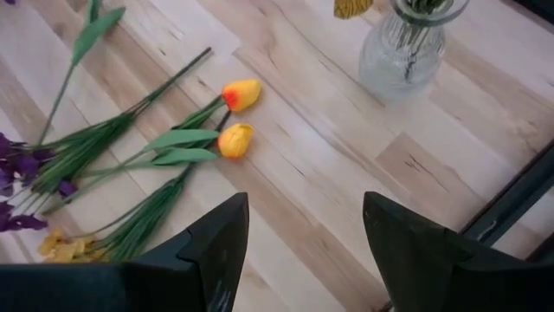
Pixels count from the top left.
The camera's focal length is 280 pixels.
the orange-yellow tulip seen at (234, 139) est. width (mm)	36
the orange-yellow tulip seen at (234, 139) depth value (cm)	29.6
